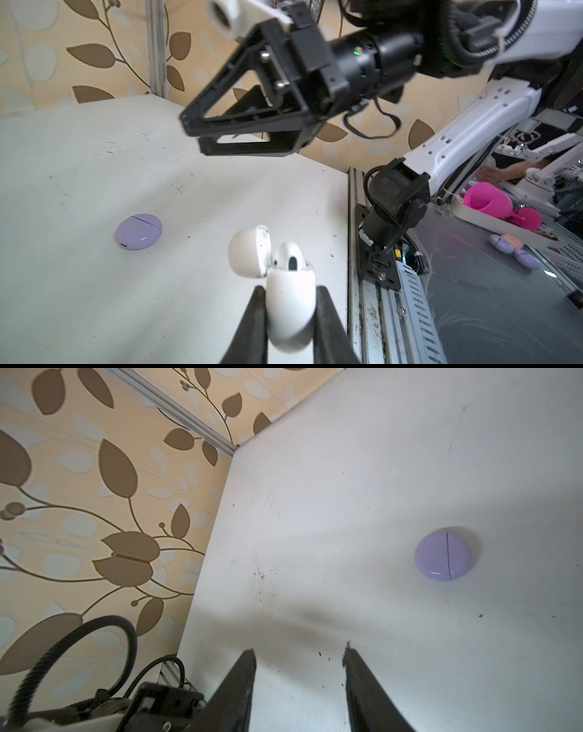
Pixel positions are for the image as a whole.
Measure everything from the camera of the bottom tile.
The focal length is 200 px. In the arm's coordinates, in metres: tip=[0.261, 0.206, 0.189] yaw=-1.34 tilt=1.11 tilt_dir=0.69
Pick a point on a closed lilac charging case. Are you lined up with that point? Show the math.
Closed lilac charging case: at (443, 557)
Where the gripper would land, going straight down: (411, 656)
Error right in the image ≈ 0.056 m
Error up in the image ≈ 0.082 m
Image right, in the arm's axes = (cos(yaw), sin(yaw)) = (cos(-1.34), sin(-1.34)) = (0.229, -0.973)
Image up, in the arm's axes = (-sin(yaw), cos(yaw)) = (0.973, 0.229)
Move = error right * image right + error up * image up = 0.056 * (0.229, -0.973) + 0.082 * (0.973, 0.229) = (0.093, -0.036) m
Goal = tip + move = (0.261, 0.206) + (0.093, -0.036) = (0.354, 0.170) m
Distance to move = sqrt(0.093^2 + (-0.036)^2) = 0.100 m
Lined up (within 0.02 m)? 0.100 >= 0.02, so no
